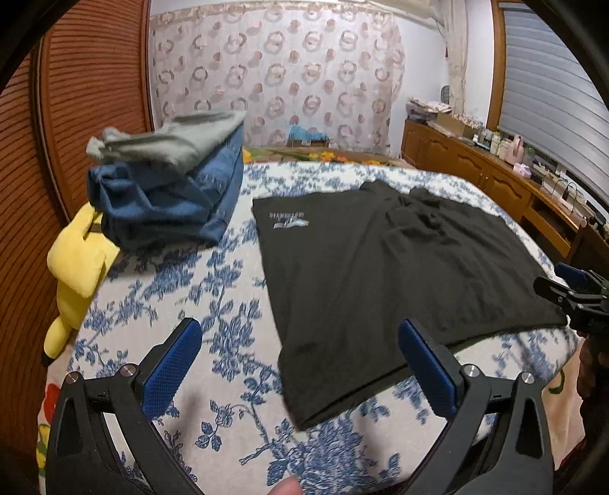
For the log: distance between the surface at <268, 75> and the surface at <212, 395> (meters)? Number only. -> 2.045
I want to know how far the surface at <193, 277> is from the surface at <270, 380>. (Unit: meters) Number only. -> 0.113
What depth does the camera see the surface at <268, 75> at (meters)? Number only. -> 1.472
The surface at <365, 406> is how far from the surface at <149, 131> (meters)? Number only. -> 1.277
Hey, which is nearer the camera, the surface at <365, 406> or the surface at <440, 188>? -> surface at <365, 406>
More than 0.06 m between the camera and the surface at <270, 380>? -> yes
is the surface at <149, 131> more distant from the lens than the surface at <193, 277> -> yes
